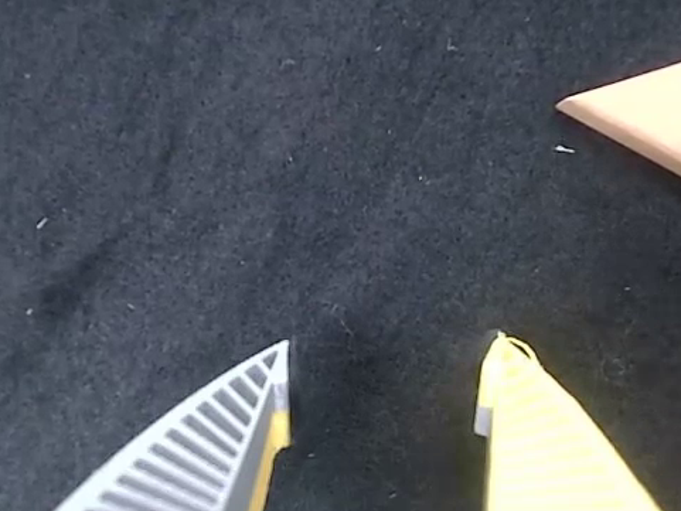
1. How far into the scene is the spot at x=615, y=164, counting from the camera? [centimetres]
14.5
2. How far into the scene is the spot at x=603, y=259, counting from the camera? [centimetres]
14.4
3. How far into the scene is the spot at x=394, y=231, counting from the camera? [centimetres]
14.2
